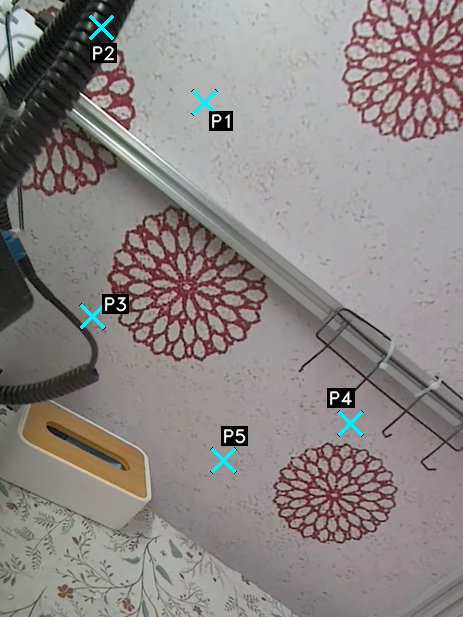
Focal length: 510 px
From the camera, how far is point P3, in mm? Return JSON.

{"answer_mm": 749}

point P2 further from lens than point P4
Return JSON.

{"answer": false}

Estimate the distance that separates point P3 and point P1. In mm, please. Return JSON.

{"answer_mm": 302}

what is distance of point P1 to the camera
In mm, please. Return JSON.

{"answer_mm": 711}

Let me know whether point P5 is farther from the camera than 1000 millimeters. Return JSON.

{"answer": false}

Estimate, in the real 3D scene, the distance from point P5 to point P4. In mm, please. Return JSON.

{"answer_mm": 185}

